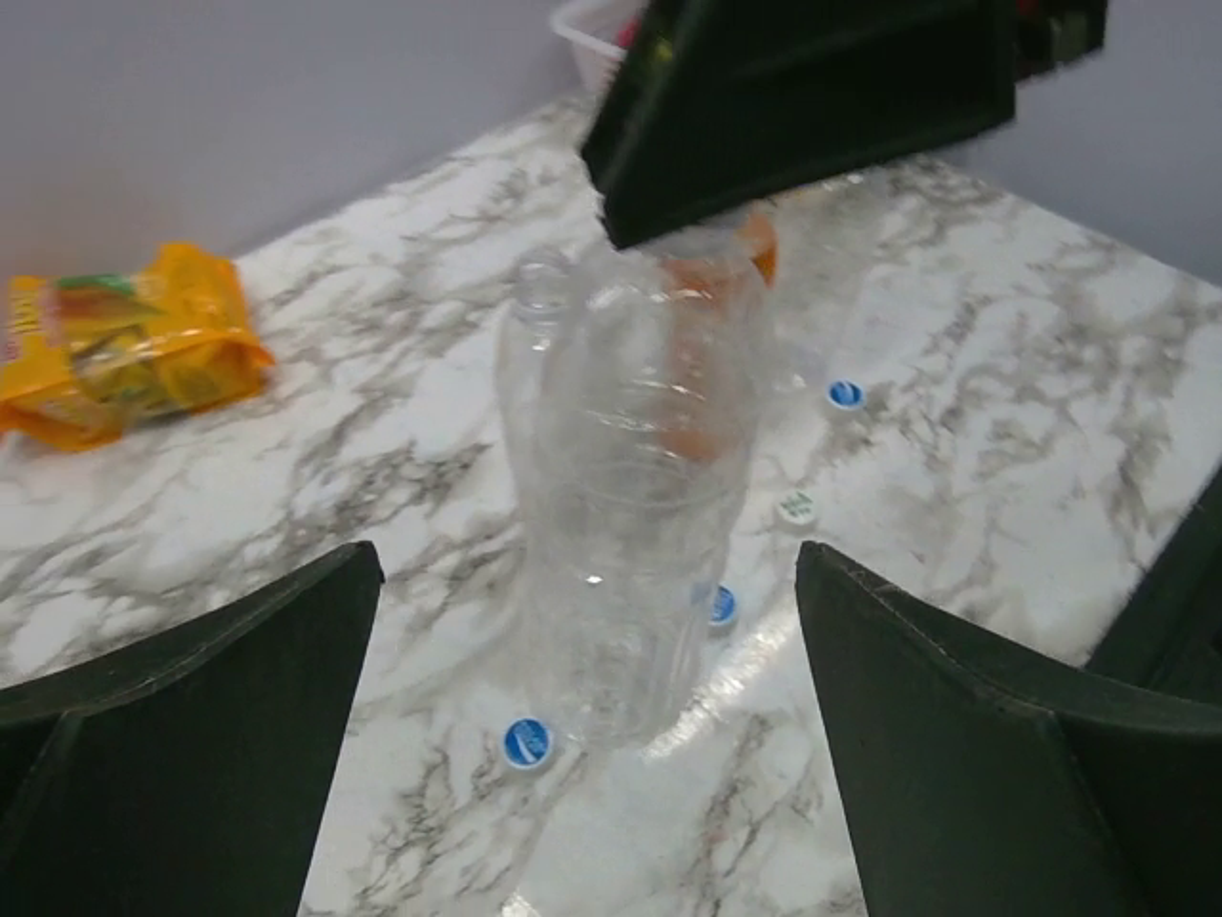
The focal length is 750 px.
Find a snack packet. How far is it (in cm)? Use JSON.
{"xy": [104, 352], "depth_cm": 50.9}
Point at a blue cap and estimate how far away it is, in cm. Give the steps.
Position in the image: (527, 744)
Edge pixels: (527, 719), (527, 770)
Apparent span = 770 - 719 = 51 px
Actual span ≈ 2.6 cm
Distance from the camera = focal length × actual span / apparent span = 750 × 2.6 / 51 = 38.2 cm
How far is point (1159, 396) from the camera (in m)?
0.57
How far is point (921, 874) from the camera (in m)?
0.09
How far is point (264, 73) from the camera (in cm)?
59.9
